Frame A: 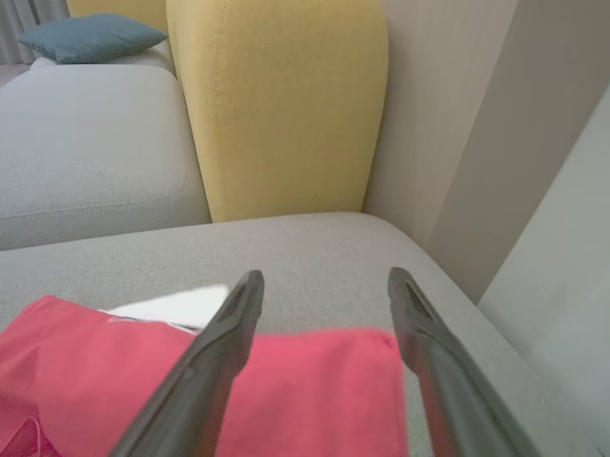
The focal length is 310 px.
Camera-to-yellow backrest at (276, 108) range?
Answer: 0.48 metres
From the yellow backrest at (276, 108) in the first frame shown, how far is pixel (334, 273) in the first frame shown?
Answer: 0.27 metres
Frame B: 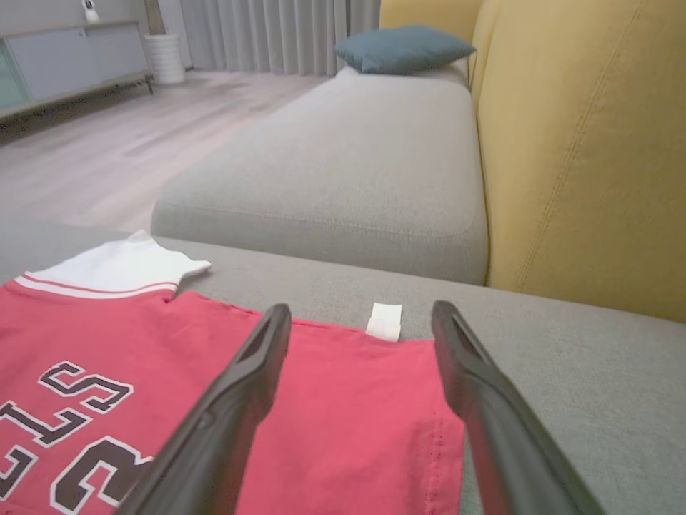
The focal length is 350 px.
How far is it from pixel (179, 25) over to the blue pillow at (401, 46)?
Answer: 3.08 metres
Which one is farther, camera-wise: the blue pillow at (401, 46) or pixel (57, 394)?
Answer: The blue pillow at (401, 46)
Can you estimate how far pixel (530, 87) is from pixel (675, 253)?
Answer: 0.27 metres
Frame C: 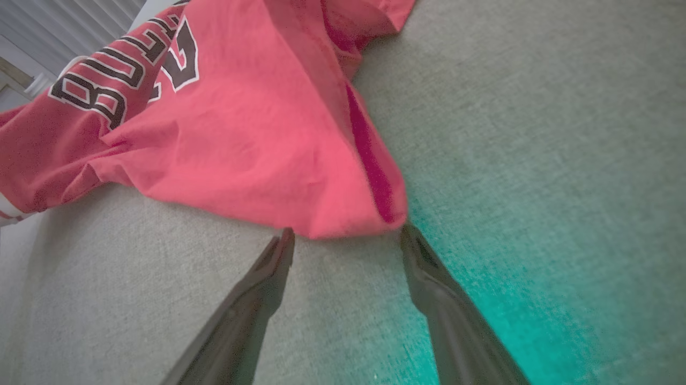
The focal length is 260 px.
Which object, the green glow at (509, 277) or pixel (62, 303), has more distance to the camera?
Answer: Pixel (62, 303)
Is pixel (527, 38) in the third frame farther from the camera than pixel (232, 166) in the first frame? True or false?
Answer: False
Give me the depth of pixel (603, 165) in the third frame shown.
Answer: 0.08 metres
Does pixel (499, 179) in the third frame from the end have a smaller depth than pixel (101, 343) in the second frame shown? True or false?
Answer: False
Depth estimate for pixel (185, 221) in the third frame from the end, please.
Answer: 0.61 metres
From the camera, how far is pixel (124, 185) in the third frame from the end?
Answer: 0.57 metres
